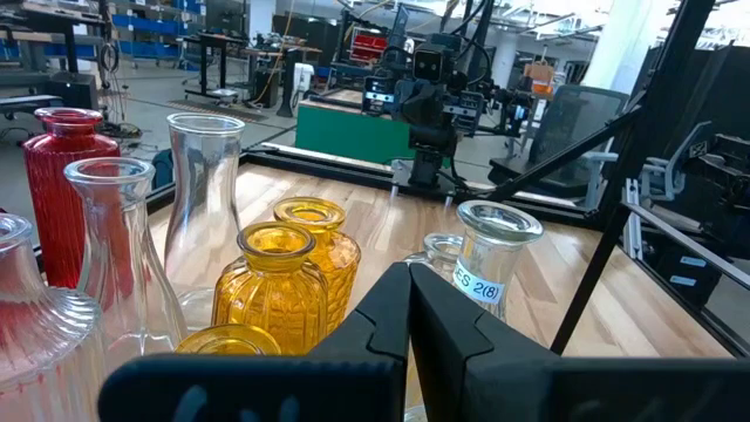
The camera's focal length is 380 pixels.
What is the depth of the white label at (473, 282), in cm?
15.1
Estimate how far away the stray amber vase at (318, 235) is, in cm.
24.5
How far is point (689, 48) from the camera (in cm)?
60.4
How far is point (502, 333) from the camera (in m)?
0.07
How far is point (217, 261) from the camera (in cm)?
25.9
